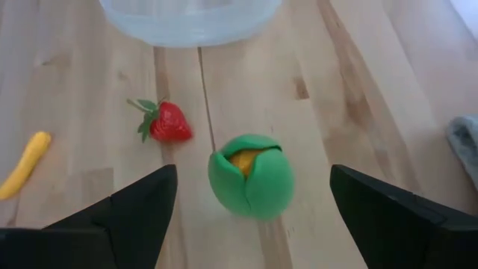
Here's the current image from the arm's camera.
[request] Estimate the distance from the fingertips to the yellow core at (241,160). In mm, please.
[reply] 11 mm away.
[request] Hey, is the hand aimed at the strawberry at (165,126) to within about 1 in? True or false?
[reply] false
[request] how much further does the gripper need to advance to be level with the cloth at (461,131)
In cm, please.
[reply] Something like 6.9 cm.
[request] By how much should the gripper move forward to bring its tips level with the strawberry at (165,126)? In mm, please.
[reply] 76 mm along the approach axis.
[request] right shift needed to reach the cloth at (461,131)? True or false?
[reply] true
